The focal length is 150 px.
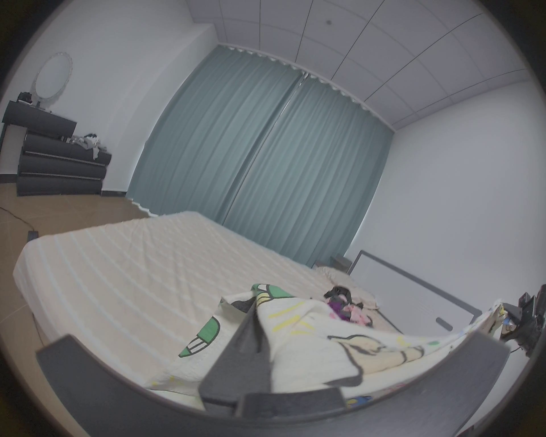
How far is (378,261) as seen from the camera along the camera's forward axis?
1346 mm

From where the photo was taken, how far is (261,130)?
169.1 cm

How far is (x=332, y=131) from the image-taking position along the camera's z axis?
1.77 metres

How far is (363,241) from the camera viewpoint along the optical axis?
1737mm

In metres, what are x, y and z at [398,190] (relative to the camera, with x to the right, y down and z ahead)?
(1.580, -0.345, 1.470)

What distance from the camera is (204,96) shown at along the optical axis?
157.3 centimetres

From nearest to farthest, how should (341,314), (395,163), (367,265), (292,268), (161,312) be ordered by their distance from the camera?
(161,312) → (341,314) → (292,268) → (367,265) → (395,163)

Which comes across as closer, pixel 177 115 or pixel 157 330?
pixel 157 330

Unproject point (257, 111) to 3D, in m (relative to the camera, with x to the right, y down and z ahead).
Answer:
(-0.186, -1.394, 1.659)

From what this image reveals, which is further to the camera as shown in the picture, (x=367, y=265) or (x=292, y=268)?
(x=367, y=265)

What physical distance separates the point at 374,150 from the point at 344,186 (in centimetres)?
84.0

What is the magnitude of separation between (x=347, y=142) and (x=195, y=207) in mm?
2217

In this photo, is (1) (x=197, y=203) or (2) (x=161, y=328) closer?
(2) (x=161, y=328)

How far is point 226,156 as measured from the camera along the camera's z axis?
1.69m

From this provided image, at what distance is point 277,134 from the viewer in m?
1.72

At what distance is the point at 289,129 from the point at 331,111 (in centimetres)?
73.2

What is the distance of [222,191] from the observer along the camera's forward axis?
1.73 m

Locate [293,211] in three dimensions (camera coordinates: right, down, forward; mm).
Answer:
(261, -79, 1826)

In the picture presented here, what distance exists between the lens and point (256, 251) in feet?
4.24

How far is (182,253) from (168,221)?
1.259 ft

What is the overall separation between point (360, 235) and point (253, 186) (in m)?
1.58

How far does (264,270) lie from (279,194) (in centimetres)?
104.6

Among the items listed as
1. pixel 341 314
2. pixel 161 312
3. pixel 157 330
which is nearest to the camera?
pixel 157 330
